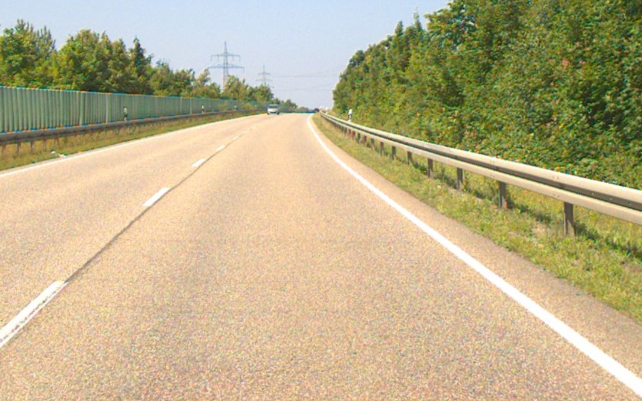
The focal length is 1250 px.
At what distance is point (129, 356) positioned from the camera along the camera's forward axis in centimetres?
751

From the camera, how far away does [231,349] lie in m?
7.80

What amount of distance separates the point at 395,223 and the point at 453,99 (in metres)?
32.5

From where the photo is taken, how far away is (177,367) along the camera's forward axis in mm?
7287

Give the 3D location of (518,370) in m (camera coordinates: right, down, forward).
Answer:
(1.15, 0.94, 7.45)

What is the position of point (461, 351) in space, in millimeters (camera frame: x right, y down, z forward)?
(867, 884, 7830)

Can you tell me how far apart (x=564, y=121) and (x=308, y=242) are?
48.4ft

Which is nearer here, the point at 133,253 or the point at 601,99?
the point at 133,253

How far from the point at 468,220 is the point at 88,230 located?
494cm

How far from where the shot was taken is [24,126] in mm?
36406

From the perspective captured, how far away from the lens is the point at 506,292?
10280 millimetres

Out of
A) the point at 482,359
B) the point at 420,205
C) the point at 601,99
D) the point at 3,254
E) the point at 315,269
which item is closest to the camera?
the point at 482,359

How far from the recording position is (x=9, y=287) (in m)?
10.2

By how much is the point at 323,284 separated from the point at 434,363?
10.2 ft

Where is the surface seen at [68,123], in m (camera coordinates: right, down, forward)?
(-8.91, -2.57, 43.73)

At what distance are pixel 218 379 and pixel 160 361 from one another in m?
0.52

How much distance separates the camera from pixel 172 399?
255 inches

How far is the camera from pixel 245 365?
737 centimetres

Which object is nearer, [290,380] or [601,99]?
[290,380]

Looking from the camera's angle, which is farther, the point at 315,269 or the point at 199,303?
the point at 315,269

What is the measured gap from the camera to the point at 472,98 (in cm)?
4406

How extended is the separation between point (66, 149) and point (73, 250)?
25662 millimetres

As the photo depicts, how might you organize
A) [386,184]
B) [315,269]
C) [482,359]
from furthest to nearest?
[386,184] → [315,269] → [482,359]
